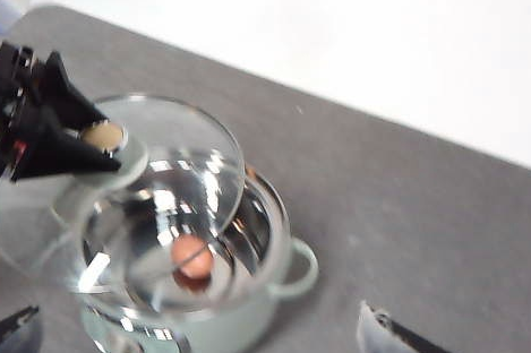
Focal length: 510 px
If the lid stays put, which way does the egg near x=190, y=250 go to reach it, right or left?
1: left 2: right
1: left

Is the egg narrow enough to fit between the fingers when they open to 2 centimeters?
1: Yes 2: No
2: No

